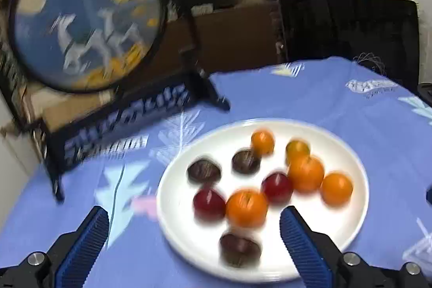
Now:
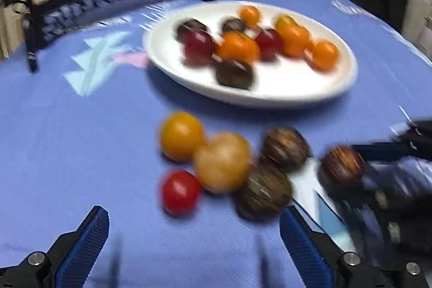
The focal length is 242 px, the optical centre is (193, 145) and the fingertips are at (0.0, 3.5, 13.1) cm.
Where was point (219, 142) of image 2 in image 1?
out of view
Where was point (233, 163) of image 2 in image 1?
out of view
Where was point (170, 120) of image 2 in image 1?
out of view
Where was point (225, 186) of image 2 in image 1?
out of view
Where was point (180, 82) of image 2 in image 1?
[188, 259]
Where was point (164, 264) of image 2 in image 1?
out of view
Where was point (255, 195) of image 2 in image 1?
out of view
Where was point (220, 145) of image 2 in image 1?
out of view
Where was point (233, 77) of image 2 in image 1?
[238, 256]
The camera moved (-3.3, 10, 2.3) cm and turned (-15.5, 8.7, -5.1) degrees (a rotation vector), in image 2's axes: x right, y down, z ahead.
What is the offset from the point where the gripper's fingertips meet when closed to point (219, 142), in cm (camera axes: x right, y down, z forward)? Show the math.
Same point in image 1: out of view, so can't triangulate
Depth ≈ 15.6 cm
Right of the camera = (x - centre x) × depth / focal length = (219 - 193) × 15.6 / 242 = 1.7 cm
Down from the camera = (y - centre y) × depth / focal length = (142 - 145) × 15.6 / 242 = -0.2 cm
Offset = (right, down, depth) - fingertips = (1.7, -0.2, 15.6) - (0.0, 3.5, 13.1) = (1.7, -3.7, 2.5) cm
If I closed now, would that point be between the fingertips? no
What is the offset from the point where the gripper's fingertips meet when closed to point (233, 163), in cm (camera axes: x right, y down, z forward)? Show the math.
Same point in image 1: out of view, so can't triangulate
Depth ≈ 15.0 cm
Right of the camera = (x - centre x) × depth / focal length = (233 - 193) × 15.0 / 242 = 2.5 cm
Down from the camera = (y - centre y) × depth / focal length = (163 - 145) × 15.0 / 242 = 1.1 cm
Offset = (right, down, depth) - fingertips = (2.5, 1.1, 15.0) - (0.0, 3.5, 13.1) = (2.5, -2.4, 1.9) cm
If I closed now, would that point be between the fingertips? no
